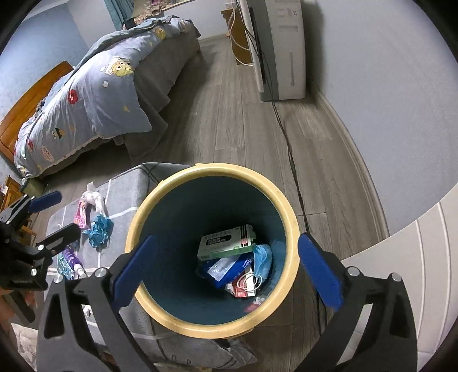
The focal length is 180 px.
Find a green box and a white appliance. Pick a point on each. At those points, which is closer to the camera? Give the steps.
Green box: pixel (225, 243), depth ≈ 38.9 cm
White appliance: pixel (283, 48), depth ≈ 54.1 cm
Compare the depths: 38.9 < 54.1
Closer to the camera: green box
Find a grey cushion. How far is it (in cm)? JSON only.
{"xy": [125, 197], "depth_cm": 34.1}
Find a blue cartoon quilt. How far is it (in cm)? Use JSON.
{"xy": [94, 94], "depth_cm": 46.4}
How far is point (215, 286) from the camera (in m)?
0.347
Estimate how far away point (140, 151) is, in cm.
75.3
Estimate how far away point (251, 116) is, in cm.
74.8
